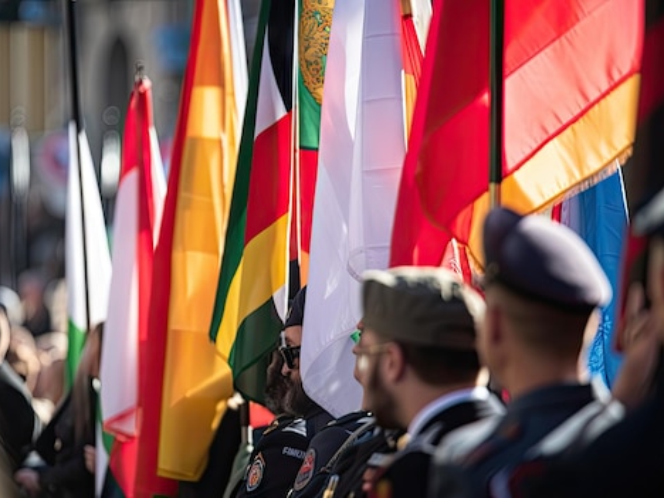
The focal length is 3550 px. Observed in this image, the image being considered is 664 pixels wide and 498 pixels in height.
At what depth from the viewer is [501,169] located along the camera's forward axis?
1022 cm

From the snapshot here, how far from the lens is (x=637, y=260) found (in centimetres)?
738

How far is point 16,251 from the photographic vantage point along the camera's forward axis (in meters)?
40.2

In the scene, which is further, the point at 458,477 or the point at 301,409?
the point at 301,409

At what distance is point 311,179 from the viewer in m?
14.5

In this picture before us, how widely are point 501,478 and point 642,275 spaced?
1.16 metres

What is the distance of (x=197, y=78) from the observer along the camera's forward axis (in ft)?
52.5

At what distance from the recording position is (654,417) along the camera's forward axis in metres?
5.74

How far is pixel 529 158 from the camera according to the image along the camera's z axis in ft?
33.9

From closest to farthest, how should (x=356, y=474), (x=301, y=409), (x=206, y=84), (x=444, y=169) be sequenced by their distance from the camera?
(x=356, y=474)
(x=444, y=169)
(x=301, y=409)
(x=206, y=84)

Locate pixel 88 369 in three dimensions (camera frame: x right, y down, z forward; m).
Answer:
(-1.20, 0.59, 17.50)

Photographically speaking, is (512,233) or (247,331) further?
(247,331)

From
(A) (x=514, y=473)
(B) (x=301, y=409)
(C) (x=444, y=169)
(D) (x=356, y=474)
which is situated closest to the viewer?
(A) (x=514, y=473)

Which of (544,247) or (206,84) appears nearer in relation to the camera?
(544,247)

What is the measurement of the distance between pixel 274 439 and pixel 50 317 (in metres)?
27.0

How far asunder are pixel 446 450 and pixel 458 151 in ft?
12.4

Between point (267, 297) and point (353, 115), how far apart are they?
862 mm

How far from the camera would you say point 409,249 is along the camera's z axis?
10.7m

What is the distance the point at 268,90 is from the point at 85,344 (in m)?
3.63

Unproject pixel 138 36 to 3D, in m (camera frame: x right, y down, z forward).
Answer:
(-4.30, -4.72, 78.82)

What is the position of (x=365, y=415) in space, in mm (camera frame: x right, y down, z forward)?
(105, 520, 11141)

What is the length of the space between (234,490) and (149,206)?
4356 mm

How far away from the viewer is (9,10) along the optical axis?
3397cm
